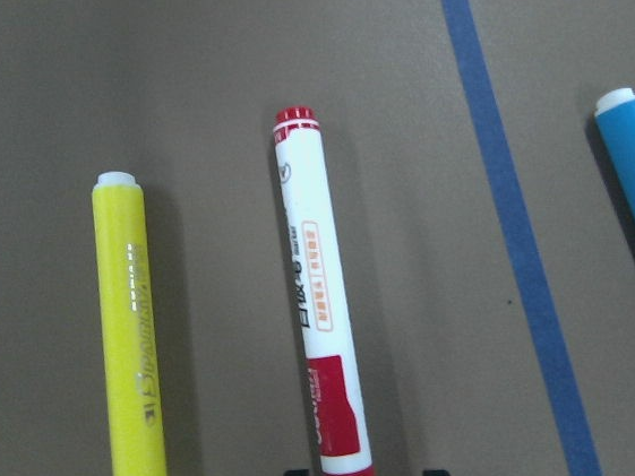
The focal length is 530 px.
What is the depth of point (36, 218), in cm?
18.0
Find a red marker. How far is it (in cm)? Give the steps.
Location: (342, 433)
Edge pixels: (298, 302), (344, 295)
Apparent size = √((344 - 298)² + (302 - 295)²) = 47 px
Actual size ≈ 1.4 cm
Distance from the camera = focal length · actual size / apparent size = 530 · 1.4 / 47 = 15.8 cm
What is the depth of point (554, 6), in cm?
19.1
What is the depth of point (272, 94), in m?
0.19
